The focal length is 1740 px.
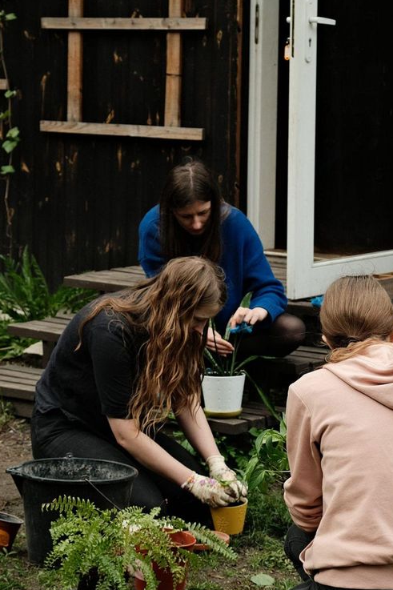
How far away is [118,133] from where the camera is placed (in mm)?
11152

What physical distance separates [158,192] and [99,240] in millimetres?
728

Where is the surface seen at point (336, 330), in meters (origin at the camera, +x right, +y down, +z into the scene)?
(0.37, 0.09, 4.64)

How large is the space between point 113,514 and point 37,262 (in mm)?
6299

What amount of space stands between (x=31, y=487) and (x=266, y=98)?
4.72 m

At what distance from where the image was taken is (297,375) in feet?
27.7

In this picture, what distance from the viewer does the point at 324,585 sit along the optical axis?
4.50m

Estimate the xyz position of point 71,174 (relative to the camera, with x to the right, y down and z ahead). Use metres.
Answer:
(-0.84, -0.81, 11.75)

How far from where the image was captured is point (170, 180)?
7589mm

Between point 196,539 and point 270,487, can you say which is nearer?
point 196,539

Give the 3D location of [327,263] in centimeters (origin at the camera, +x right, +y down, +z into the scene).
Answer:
(68, -16, 905)

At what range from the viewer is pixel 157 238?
815 centimetres

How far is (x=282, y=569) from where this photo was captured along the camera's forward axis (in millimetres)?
6424

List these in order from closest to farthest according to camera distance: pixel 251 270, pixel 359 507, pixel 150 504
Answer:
pixel 359 507, pixel 150 504, pixel 251 270

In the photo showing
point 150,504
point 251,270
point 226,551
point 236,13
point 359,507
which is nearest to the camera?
point 359,507

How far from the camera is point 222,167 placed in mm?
10476

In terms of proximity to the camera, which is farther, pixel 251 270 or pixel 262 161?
pixel 262 161

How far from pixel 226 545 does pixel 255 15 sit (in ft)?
16.9

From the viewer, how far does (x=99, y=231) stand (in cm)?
1162

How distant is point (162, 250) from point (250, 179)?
8.69ft

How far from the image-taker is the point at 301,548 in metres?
5.12

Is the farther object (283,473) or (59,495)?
(283,473)

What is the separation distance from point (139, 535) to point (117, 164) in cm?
617
